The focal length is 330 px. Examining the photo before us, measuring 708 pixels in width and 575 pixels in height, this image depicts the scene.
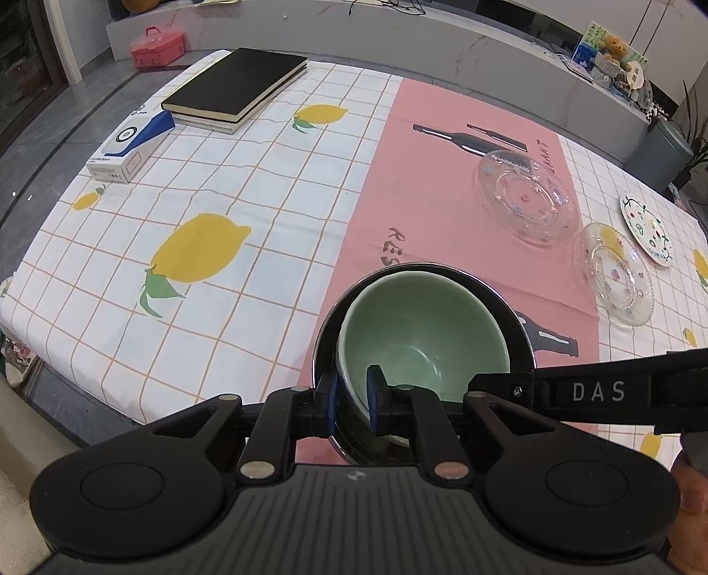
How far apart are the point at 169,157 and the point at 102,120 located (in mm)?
1274

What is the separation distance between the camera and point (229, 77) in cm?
38.7

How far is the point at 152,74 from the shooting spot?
1177 mm

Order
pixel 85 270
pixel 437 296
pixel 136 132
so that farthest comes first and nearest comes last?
pixel 136 132 → pixel 85 270 → pixel 437 296

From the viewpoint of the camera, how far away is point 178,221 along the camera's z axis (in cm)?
29.5

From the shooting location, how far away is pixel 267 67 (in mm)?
407

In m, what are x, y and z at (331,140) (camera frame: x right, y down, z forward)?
(-0.028, -0.187, 0.367)

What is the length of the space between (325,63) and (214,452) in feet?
1.958

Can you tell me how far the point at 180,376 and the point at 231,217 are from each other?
159mm

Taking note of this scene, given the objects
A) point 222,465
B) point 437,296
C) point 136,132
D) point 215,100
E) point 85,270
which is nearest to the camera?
point 222,465

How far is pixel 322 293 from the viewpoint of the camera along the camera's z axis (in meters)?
0.278

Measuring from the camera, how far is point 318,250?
296 millimetres

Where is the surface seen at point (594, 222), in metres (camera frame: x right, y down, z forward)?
(0.337, -0.103, 0.366)

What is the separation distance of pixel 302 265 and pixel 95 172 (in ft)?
1.028

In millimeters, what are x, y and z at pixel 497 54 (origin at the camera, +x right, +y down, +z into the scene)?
(611, -1035, 1034)

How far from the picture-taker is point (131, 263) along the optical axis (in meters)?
0.271

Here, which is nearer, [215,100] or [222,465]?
[222,465]

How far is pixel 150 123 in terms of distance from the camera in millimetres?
326

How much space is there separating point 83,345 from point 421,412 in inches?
12.03

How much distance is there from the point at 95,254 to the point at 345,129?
13.02 inches

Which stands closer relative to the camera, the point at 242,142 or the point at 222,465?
the point at 222,465

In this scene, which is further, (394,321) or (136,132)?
(136,132)

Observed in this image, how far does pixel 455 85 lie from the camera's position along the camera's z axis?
1233 mm
